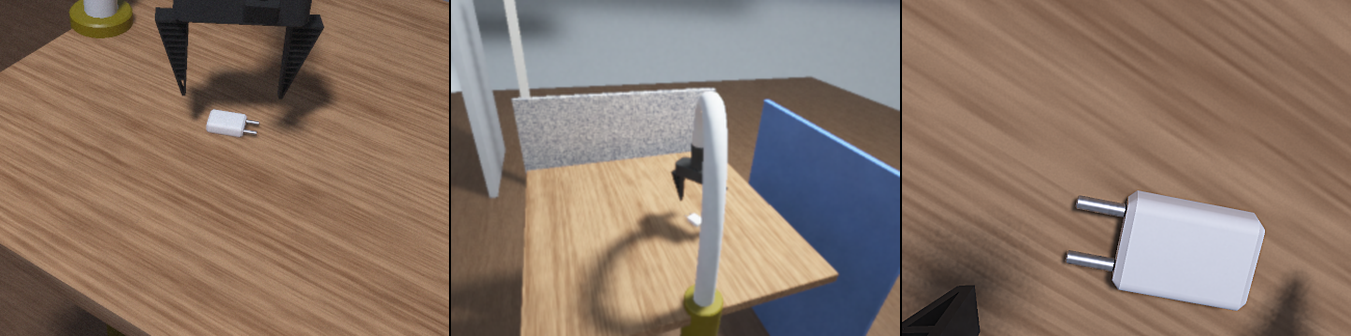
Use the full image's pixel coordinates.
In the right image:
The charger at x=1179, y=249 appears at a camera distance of 0.19 m.
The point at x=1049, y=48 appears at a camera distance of 0.19 m.
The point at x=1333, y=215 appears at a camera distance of 0.20 m.
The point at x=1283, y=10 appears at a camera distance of 0.19 m.
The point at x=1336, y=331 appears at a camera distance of 0.21 m.
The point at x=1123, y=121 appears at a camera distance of 0.20 m.
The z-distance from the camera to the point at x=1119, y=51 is 0.19 m.
